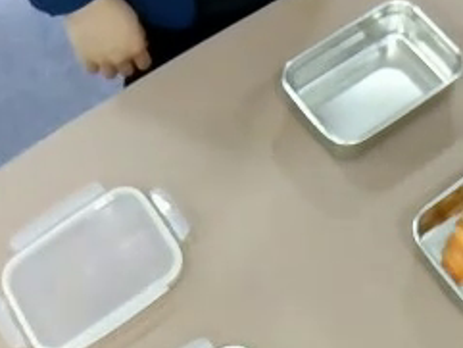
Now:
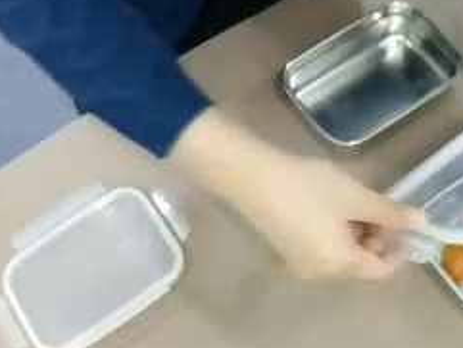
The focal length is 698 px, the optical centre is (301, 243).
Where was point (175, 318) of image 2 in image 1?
[174, 318]
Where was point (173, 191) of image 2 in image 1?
[172, 190]
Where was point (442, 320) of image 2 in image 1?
[442, 320]
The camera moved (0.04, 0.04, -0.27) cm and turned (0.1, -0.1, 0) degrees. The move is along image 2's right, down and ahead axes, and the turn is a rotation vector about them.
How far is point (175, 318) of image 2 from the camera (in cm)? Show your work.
Same point in image 1: (174, 318)
Lens distortion: small
Corrected for the turn = (174, 318) rotated by (-0.1, 0.1, 0) degrees = (175, 319)
Parallax in y = 319 − 318 = 1 px, too small to triangulate
Estimated depth ≈ 71.0 cm
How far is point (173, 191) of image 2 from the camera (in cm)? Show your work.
Same point in image 1: (172, 190)
Lens distortion: small
Corrected for the turn = (172, 190) rotated by (-0.1, 0.1, 0) degrees = (173, 191)
Parallax in x = 173 − 173 = 0 px, too small to triangulate
Estimated depth ≈ 75.7 cm
